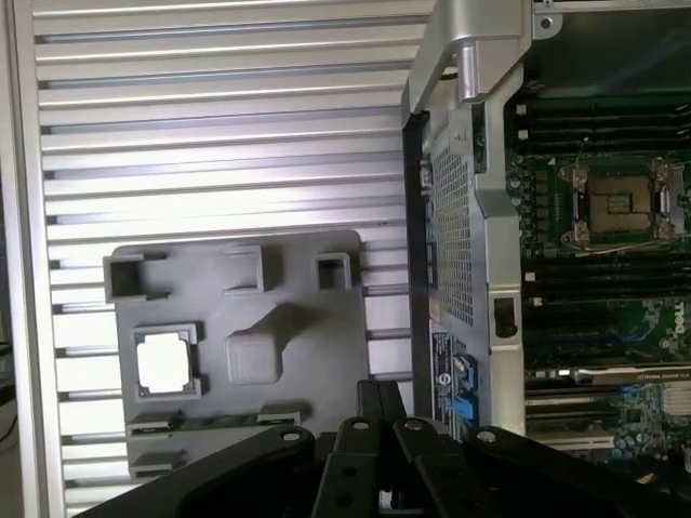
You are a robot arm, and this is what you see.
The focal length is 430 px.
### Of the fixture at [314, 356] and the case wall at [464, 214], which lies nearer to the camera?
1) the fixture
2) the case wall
2) the case wall

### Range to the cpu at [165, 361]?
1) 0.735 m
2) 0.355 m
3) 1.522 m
2) 0.355 m

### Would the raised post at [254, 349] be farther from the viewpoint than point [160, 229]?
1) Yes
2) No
2) No

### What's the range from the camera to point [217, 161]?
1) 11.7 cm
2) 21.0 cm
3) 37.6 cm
3) 37.6 cm

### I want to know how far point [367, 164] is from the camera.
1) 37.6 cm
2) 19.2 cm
1) 37.6 cm

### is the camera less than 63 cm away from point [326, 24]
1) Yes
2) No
1) Yes

